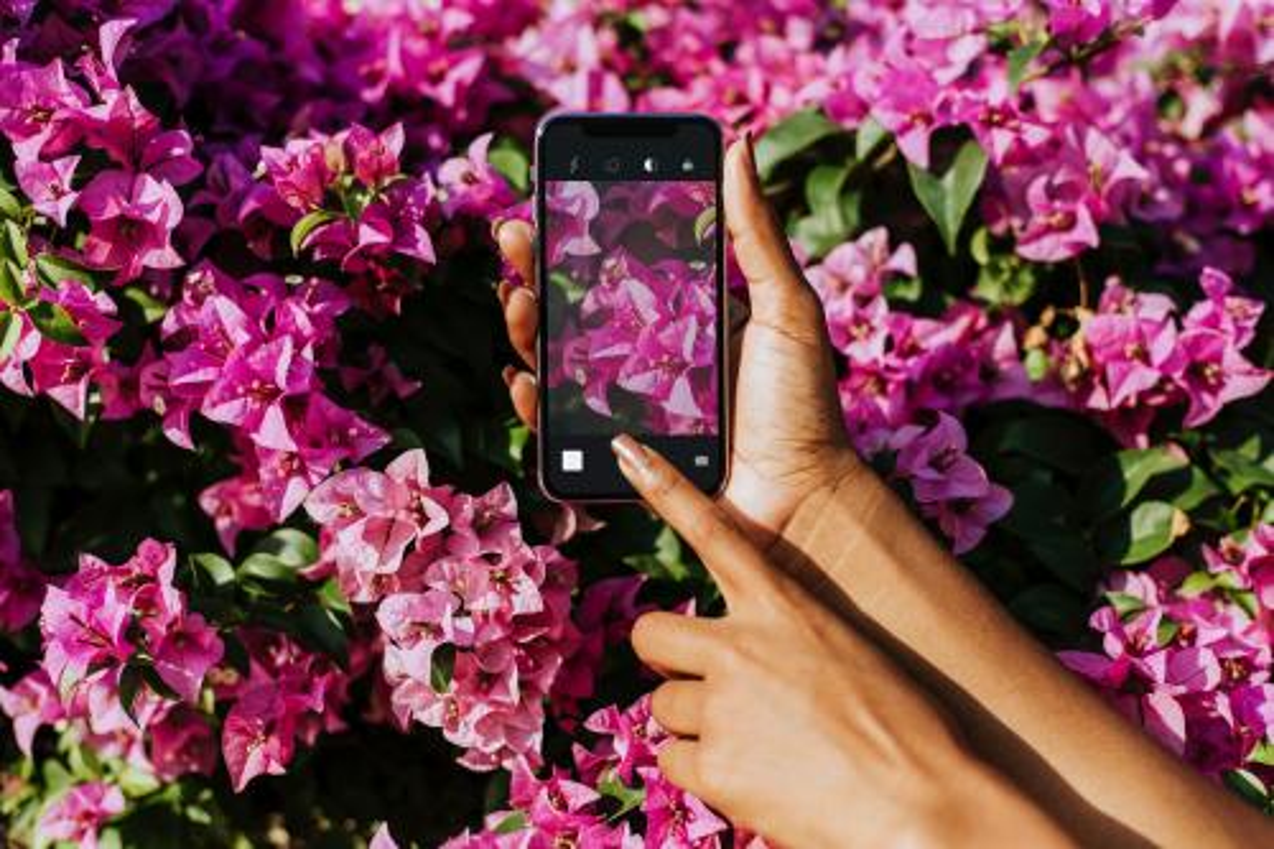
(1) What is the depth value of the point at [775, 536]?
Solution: about 76.2 centimeters
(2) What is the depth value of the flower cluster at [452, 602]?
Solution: about 77.3 centimeters
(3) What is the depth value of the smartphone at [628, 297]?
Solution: about 79.9 centimeters
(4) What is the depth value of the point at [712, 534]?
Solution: about 70.8 centimeters
